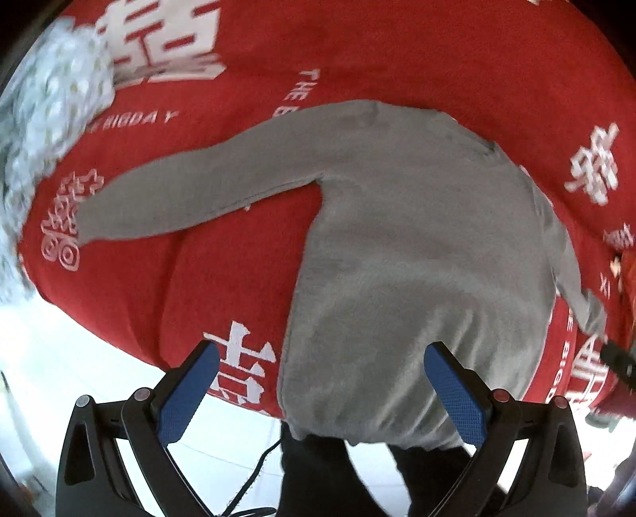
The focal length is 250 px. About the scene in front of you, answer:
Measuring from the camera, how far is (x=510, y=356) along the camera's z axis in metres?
0.193

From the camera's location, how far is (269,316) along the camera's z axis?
0.198m

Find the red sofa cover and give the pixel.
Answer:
(437, 52)

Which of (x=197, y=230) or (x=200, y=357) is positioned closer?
(x=200, y=357)

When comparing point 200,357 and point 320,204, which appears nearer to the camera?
point 200,357

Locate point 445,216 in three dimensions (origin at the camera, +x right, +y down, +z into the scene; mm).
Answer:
(125, -51, 215)

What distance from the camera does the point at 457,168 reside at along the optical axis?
23.4 centimetres

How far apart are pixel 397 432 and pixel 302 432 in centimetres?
9.5

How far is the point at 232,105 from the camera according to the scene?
0.826 ft

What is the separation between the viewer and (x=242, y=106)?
0.827 feet

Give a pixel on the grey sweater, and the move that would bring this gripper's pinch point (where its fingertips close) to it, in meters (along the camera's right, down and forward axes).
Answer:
(398, 259), offset (0.067, -0.043, 0.069)

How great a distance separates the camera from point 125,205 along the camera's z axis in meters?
0.202

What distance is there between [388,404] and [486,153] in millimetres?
333

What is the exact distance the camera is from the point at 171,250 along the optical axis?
8.49 inches

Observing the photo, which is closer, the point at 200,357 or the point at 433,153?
the point at 200,357

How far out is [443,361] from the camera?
0.286ft

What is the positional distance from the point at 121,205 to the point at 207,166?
4.51 inches

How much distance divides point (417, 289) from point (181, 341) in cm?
22.6

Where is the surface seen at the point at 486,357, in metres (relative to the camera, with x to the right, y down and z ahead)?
(0.169, 0.090, 0.191)
